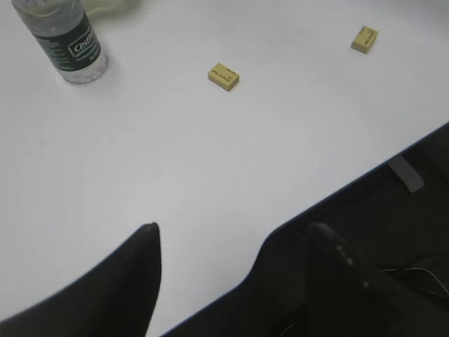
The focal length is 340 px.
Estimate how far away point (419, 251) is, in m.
1.012
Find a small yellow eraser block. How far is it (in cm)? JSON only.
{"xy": [222, 75], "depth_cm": 40.2}
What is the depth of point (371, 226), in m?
1.046
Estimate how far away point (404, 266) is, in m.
0.945
